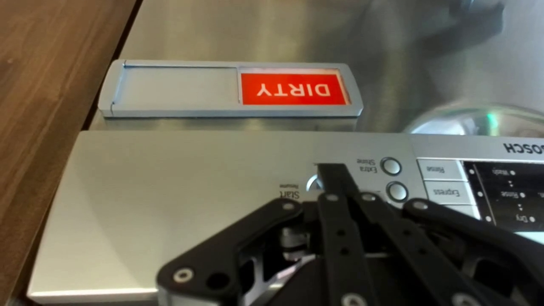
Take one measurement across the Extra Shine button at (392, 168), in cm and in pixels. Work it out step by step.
Actual size ≈ 1.2 cm
Edge pixels: (385, 158), (397, 174)
Size in the image = √((397 − 385)² + (174 − 158)²) = 20 px
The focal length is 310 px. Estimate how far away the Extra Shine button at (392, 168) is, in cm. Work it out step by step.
Depth = focal length × actual size ÷ size in the image = 310 × 1.2 ÷ 20 = 18.6 cm
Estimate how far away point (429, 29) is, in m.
0.323
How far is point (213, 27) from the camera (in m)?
0.278
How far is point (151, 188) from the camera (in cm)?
17.1
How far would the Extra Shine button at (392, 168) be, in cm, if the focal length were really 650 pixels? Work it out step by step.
Depth = focal length × actual size ÷ size in the image = 650 × 1.2 ÷ 20 = 39.0 cm
